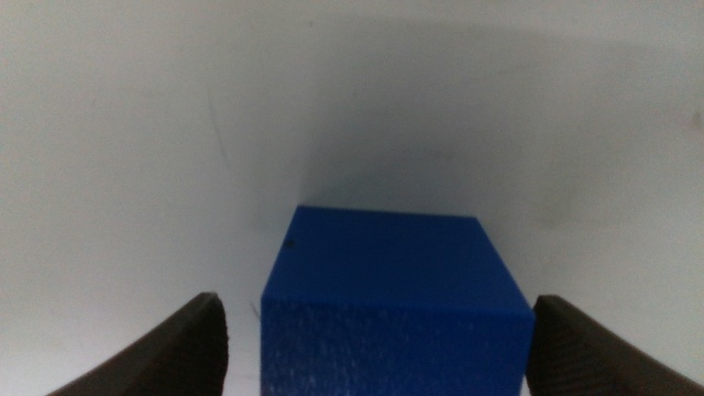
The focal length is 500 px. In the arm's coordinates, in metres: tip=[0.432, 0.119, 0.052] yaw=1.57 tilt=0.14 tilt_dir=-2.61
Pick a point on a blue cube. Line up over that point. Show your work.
Blue cube: at (395, 290)
Spot straight below the gripper: (379, 329)
Gap right in the picture ~ 0.003 m
Gap up in the picture ~ 0.016 m
Picture right, in the arm's axes = (cos(yaw), sin(yaw)) = (cos(1.57), sin(1.57)) = (0.001, 1.000)
Picture up, in the arm's axes = (-sin(yaw), cos(yaw)) = (-1.000, 0.001)
Move = gap right * picture right + gap up * picture up = 0.003 * (0.001, 1.000) + 0.016 * (-1.000, 0.001) = (-0.016, 0.003) m
Target = tip + move = (0.432, 0.119) + (-0.016, 0.003) = (0.416, 0.122) m
Length of the move = sqrt((-0.016)**2 + 0.003**2) = 0.016 m
Lined up to begin with (within 0.02 m)? 0.016 < 0.02, so yes
